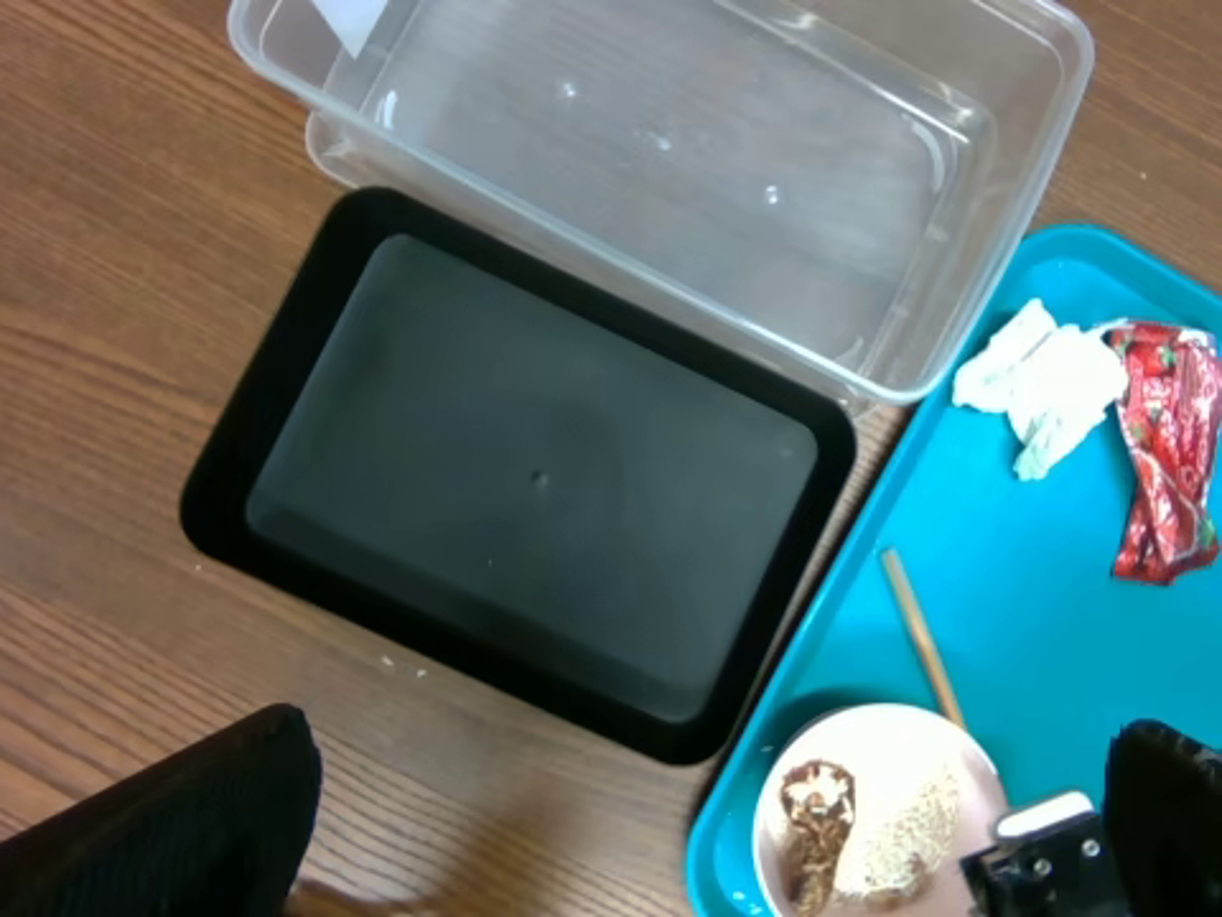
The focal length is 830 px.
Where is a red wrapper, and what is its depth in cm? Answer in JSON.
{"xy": [1174, 365], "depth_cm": 42.1}
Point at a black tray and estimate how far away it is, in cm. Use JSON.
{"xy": [512, 472], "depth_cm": 41.3}
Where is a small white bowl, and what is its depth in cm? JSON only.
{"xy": [869, 737], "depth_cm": 40.0}
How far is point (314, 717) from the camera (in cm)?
39.9
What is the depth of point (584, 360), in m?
0.419
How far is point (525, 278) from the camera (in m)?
0.415
